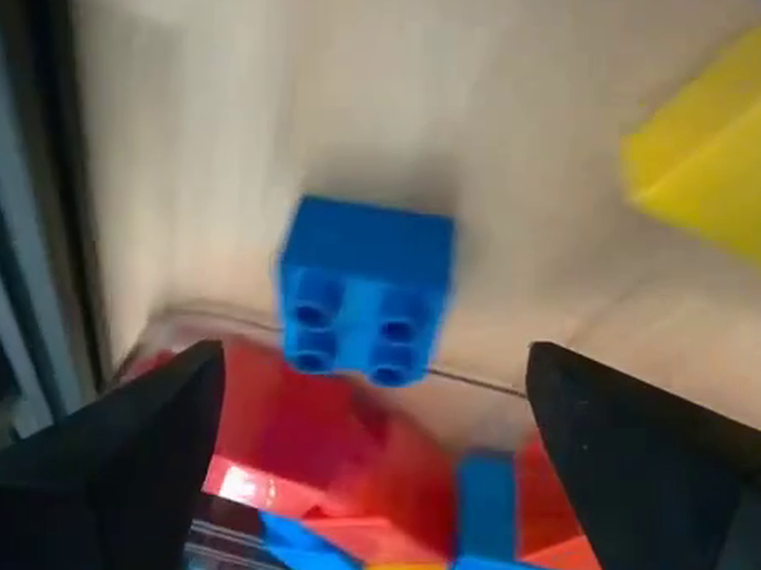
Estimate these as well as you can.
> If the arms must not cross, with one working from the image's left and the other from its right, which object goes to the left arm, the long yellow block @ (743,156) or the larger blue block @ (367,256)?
The larger blue block
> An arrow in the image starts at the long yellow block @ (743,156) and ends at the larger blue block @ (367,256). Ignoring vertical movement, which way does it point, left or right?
Left
